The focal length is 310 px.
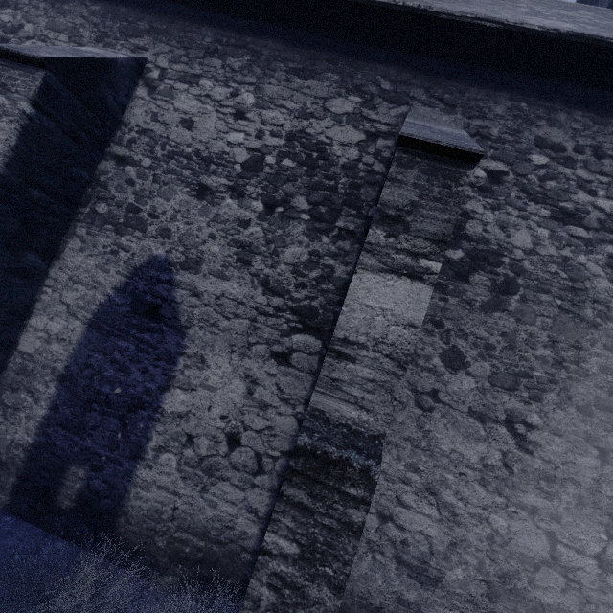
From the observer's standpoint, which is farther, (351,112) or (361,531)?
(351,112)

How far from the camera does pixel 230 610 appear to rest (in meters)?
2.89

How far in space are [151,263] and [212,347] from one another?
1.31 metres

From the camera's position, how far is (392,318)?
2.38 meters

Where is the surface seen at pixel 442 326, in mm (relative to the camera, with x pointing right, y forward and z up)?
(1497, 3385, -217)

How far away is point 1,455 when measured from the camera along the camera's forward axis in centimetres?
361

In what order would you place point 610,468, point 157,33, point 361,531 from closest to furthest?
1. point 361,531
2. point 610,468
3. point 157,33

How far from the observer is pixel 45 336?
149 inches

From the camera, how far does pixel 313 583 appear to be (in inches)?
79.9

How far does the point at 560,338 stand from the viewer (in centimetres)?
326

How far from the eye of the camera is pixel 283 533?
2.09 meters

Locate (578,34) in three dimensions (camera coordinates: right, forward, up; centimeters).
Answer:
(283, 320, 283)

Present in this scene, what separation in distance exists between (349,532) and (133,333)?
10.2ft

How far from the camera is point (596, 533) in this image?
117 inches

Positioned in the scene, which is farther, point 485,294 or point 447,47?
point 447,47

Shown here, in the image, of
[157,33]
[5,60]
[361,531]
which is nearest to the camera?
[361,531]

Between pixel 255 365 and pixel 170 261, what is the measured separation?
166 centimetres

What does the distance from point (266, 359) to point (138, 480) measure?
196cm

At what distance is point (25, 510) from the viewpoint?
137 inches

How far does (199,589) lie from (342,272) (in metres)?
3.71

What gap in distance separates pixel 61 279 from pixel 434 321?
4564 mm

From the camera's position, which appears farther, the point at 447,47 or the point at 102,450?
the point at 447,47

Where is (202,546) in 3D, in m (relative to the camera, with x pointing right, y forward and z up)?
(-1.11, 3.27, -2.56)
